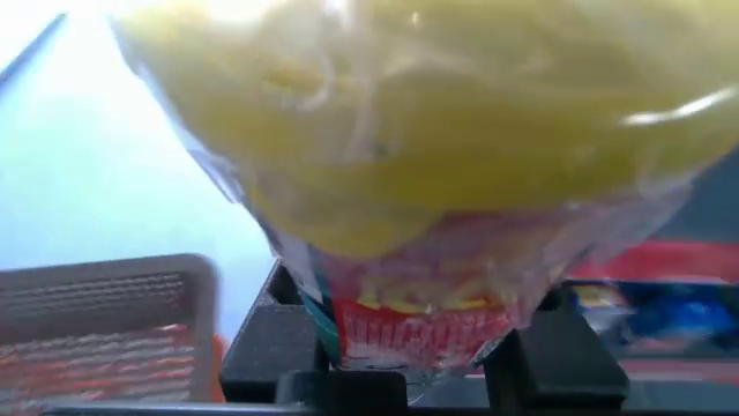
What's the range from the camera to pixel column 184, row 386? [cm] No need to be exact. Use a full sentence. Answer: Pixel column 184, row 386 has a depth from the camera of 36cm.
